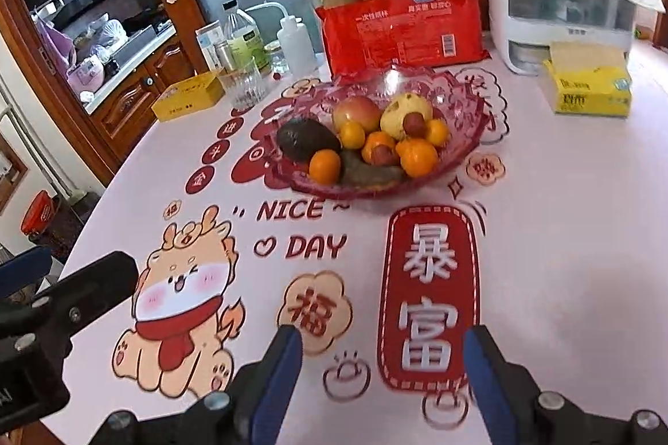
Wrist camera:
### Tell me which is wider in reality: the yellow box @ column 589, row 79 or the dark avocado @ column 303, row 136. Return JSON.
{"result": "yellow box"}

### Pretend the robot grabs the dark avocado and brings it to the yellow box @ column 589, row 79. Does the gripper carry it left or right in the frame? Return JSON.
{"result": "right"}

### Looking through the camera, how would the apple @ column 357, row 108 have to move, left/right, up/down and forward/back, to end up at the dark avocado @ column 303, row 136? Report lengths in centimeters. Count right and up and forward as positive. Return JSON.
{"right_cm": -6.0, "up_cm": -5.0, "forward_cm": -4.1}

